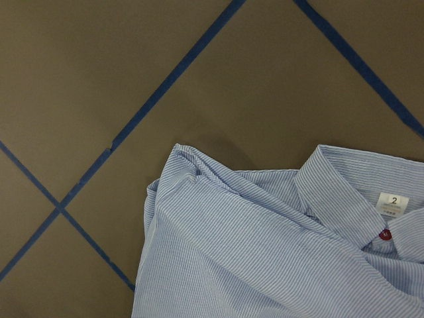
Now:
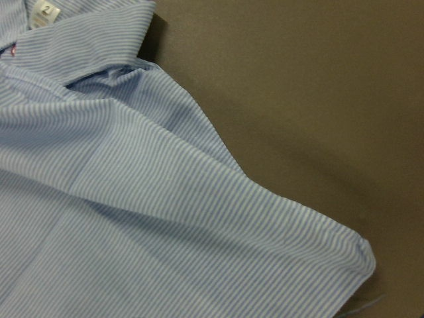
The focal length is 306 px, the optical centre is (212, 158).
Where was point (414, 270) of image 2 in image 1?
out of view
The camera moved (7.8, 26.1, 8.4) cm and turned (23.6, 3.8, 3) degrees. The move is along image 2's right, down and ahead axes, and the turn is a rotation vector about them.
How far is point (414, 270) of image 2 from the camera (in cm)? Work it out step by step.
Match in image 1: out of view, so can't triangulate
Estimated depth: about 16.2 cm
